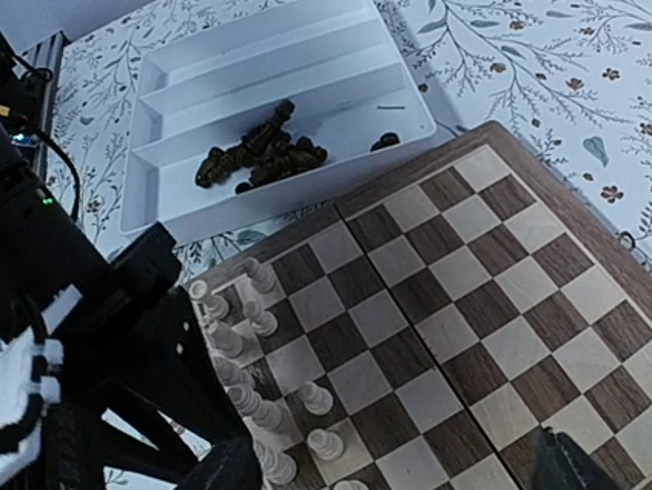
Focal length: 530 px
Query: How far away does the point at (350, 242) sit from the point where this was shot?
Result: The point at (350, 242) sits about 0.356 meters away.
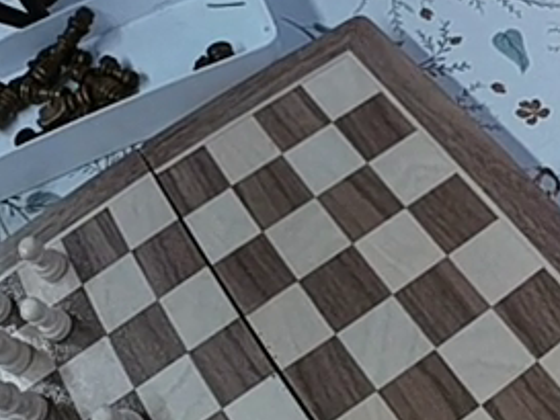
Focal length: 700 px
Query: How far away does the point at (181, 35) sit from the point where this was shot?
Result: The point at (181, 35) sits about 0.430 meters away.
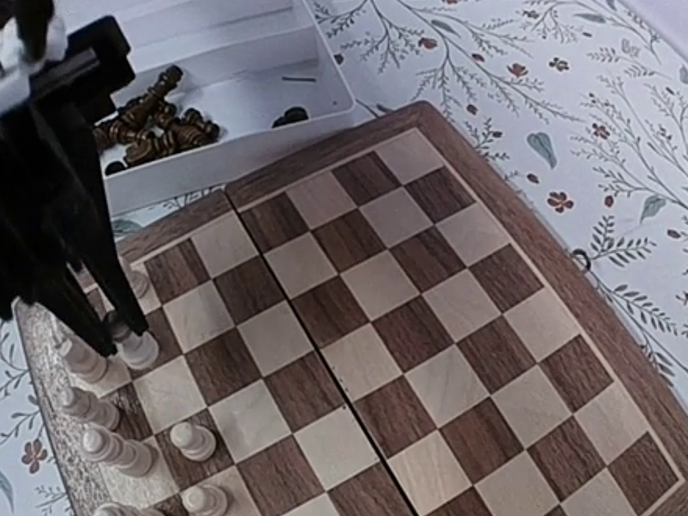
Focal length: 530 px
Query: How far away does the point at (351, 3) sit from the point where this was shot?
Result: The point at (351, 3) sits about 0.434 meters away.
